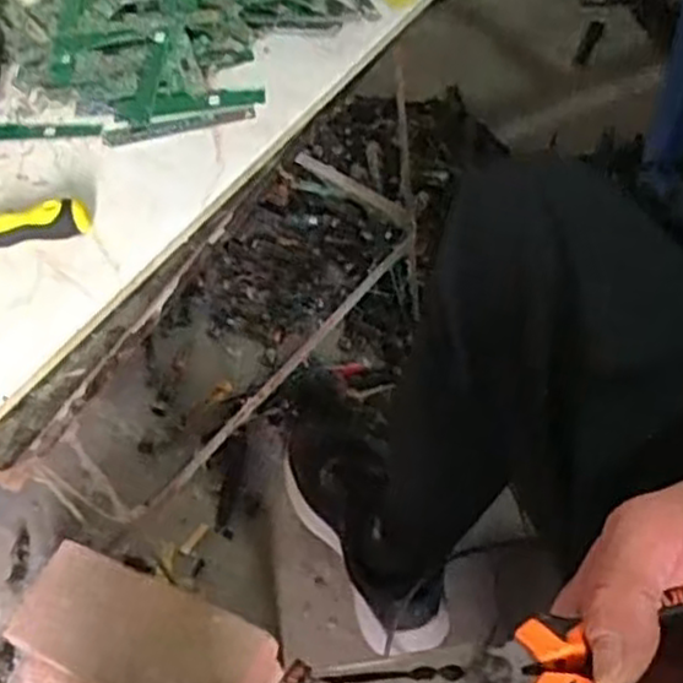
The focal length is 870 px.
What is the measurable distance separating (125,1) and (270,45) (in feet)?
0.317

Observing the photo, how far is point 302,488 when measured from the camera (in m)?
0.858

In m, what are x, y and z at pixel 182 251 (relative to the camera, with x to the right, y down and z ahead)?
(-0.093, -0.052, 0.530)

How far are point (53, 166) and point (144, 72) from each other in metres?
0.087

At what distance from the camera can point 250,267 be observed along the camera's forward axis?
1039 mm

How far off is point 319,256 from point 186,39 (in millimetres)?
451

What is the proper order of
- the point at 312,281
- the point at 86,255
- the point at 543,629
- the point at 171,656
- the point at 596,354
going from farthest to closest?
the point at 312,281, the point at 171,656, the point at 86,255, the point at 596,354, the point at 543,629

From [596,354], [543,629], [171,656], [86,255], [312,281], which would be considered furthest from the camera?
[312,281]

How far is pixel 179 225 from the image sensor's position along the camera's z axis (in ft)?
1.746

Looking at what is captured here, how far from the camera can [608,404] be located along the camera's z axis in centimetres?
44.9

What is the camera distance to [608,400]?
44.8cm

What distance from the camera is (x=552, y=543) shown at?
1.634 feet

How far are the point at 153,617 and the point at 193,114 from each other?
42.5 centimetres

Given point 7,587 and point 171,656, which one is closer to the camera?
point 171,656

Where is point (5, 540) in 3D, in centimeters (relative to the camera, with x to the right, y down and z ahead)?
(-33.7, 20.2, 90.0)

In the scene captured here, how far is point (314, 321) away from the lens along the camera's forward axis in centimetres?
100.1

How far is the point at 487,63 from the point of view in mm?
1110

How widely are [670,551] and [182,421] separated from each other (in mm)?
731

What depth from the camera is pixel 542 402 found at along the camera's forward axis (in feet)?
1.558

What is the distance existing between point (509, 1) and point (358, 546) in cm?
76.5

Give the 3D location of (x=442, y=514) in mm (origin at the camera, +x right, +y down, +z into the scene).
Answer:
(84, 144, 714)

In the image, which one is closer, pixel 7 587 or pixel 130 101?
pixel 130 101

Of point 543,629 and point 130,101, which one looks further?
point 130,101
